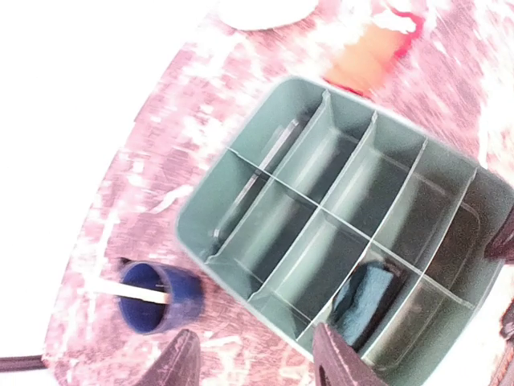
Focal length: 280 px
In photo terms, if a rope tied to the dark blue cup is pulled leftwards, does the dark blue cup move away from the centre or toward the centre? away from the centre
Turning the photo upside down by spinning it 180 degrees, on which side would the dark blue cup appear, right or left? right
